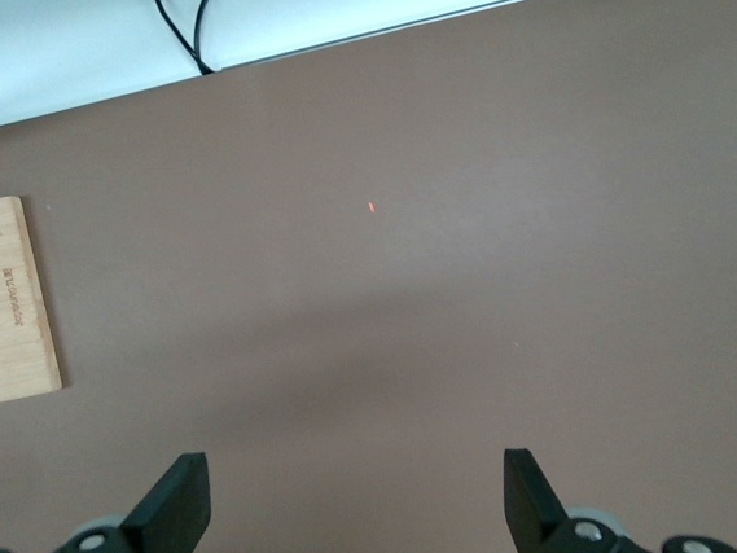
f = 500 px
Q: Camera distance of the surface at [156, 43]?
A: I'd say 0.592 m.
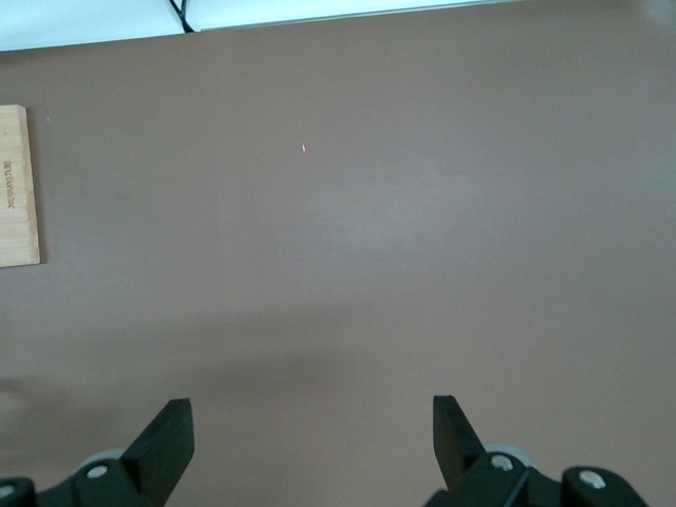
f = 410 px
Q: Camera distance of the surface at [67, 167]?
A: I'd say 0.613 m.
